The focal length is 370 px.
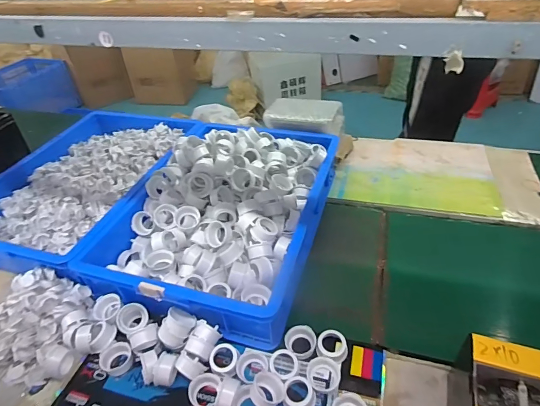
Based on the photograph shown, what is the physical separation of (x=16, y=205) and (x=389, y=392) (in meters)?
0.969

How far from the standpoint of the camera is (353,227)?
0.894m

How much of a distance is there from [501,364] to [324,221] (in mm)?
499

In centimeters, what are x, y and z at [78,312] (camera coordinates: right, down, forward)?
(-36.8, 21.1, 71.1)

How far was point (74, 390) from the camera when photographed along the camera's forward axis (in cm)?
63.7

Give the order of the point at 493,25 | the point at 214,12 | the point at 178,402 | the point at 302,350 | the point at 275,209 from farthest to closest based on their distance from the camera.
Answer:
the point at 275,209 → the point at 302,350 → the point at 178,402 → the point at 214,12 → the point at 493,25

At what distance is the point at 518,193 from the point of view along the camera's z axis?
3.123ft

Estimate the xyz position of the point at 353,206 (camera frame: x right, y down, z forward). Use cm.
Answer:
(21.9, 1.0, 96.6)

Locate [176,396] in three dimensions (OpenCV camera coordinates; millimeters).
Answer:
(-156, 322, 616)

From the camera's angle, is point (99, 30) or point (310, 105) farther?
point (310, 105)

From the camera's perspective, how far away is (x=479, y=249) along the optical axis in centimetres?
89.0

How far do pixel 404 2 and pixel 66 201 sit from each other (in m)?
0.893

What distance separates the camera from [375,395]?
0.596 meters

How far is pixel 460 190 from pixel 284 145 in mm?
476

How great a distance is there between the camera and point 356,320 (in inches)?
27.85

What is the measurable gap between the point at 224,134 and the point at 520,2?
72.2cm

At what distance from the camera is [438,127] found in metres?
1.631

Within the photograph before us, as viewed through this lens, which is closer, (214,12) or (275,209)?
(214,12)

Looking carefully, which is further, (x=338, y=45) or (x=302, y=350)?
(x=302, y=350)

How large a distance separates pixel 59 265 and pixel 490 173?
1082mm

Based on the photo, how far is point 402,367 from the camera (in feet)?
2.042

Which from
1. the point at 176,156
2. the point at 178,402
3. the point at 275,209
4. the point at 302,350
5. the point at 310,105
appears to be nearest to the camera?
the point at 178,402

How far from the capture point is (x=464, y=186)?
0.974 metres
